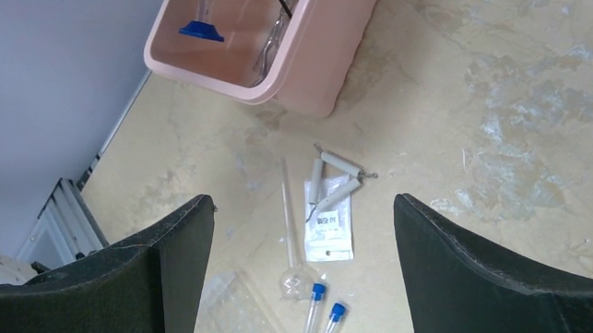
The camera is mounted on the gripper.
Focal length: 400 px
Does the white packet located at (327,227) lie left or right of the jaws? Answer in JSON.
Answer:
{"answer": "right"}
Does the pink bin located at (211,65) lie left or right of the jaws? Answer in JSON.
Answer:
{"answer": "left"}
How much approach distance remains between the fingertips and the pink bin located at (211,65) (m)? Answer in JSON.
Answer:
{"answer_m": 0.351}
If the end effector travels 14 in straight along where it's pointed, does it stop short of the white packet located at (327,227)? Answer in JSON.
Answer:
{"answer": false}
